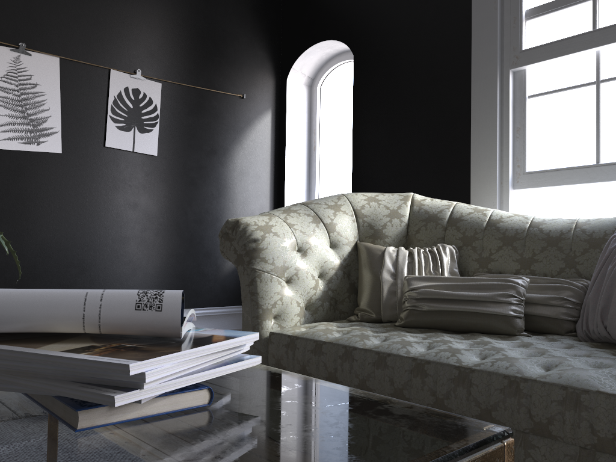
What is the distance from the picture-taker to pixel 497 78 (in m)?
3.23

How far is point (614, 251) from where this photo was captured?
2.03 metres

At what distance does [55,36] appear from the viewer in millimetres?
3620

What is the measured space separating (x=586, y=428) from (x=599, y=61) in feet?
7.50

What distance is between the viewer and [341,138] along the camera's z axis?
484cm

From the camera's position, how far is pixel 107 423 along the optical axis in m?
0.56

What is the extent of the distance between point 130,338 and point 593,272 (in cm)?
214

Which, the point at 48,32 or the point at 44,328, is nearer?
the point at 44,328

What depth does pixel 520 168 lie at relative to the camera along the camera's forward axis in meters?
3.19

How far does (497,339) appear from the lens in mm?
2080

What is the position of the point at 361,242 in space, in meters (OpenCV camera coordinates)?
(0.28, 0.01, 2.82)

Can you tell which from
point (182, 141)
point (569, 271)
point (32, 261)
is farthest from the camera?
point (182, 141)

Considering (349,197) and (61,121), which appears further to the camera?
(61,121)

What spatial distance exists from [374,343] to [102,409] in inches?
61.6

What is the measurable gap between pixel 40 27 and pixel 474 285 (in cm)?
325

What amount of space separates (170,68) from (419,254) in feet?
8.80

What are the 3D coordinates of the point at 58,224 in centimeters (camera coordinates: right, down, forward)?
(-169, -12, 362)

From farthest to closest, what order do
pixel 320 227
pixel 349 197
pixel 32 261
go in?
pixel 32 261 > pixel 349 197 > pixel 320 227

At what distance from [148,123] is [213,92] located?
693mm

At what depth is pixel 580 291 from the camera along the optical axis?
2.18 meters

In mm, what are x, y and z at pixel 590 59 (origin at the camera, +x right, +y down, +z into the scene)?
(1560, -1007, 2946)

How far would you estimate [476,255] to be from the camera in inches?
105

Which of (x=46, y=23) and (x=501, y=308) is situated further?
(x=46, y=23)
